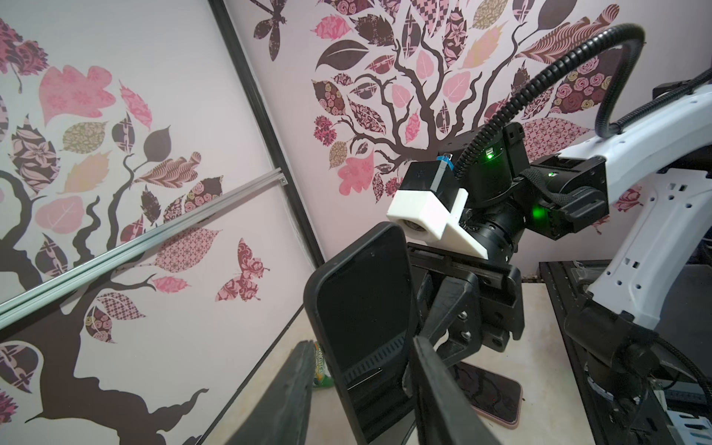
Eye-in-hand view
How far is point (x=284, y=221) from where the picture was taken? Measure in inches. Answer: 35.9
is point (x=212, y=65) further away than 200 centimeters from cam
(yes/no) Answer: no
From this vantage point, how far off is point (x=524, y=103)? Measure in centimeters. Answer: 15.1
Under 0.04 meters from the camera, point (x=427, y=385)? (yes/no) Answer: no
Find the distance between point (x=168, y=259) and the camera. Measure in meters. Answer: 0.580
